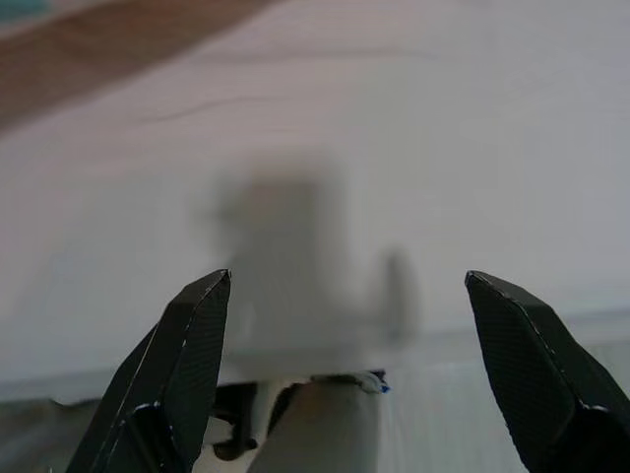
Query: For this photo, is point column 569, row 359 or point column 174, row 104 closer to the camera?
Result: Point column 569, row 359, by the look of it.
Query: Of the two, point column 589, row 374 and point column 490, row 365, which one is farther back?
Result: It's point column 490, row 365.
Query: i need the depth for point column 216, row 294
Report lengths in millimetres.
Result: I'd say 100 millimeters.
Query: Please tell me the depth of point column 587, row 448 as seen from the camera. Report lengths in millimetres.
Result: Around 68 millimeters.
Query: Give me the depth of point column 200, row 371. Report lengths in millimetres.
Result: Roughly 83 millimeters from the viewpoint.
Query: Give the 3D distance separating point column 490, row 365 and point column 569, row 359. Report lengths in millimetres.
Result: Looks like 26 millimeters.
